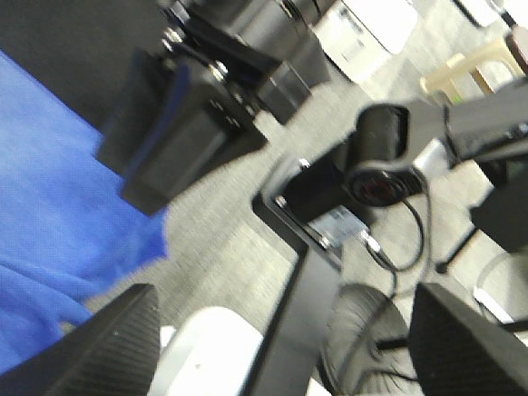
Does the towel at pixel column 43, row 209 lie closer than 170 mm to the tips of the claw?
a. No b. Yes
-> a
